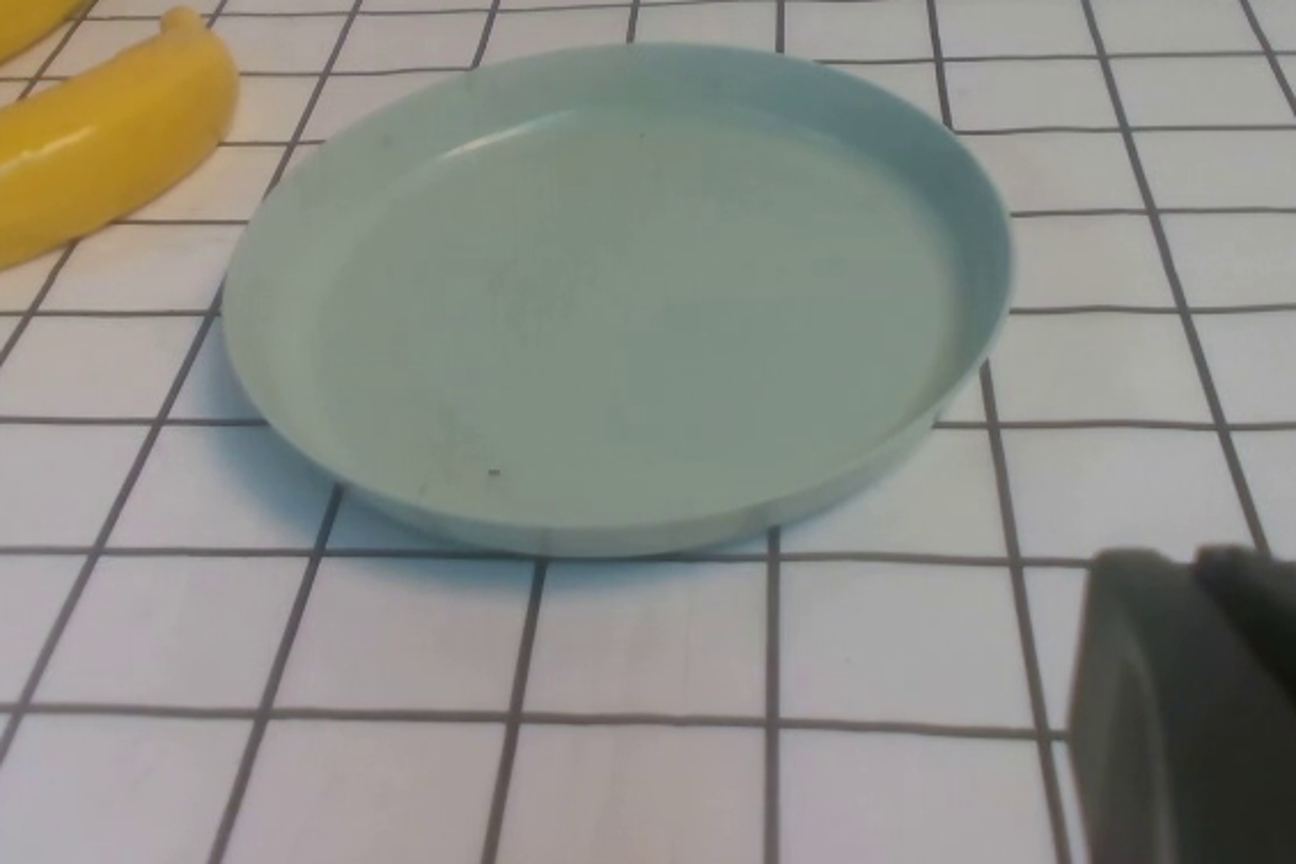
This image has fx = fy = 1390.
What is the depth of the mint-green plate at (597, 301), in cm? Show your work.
Physical size: about 19.5 cm
Opposite edges: (225, 300), (1008, 300)
Size in the image = 1008 - 225 = 783 px
Distance from the camera = focal length * physical size / size in the image = 1390 * 19.5 / 783 = 34.6 cm
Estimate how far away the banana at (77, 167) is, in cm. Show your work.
Physical size: about 3.9 cm
Opposite edges: (41, 95), (106, 222)
Size in the image = sqrt((106 - 41)^2 + (222 - 95)^2) = 143 px
Distance from the camera = focal length * physical size / size in the image = 1390 * 3.9 / 143 = 37.9 cm
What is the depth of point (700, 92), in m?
0.431
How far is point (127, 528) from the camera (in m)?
0.325
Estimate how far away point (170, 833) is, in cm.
26.6
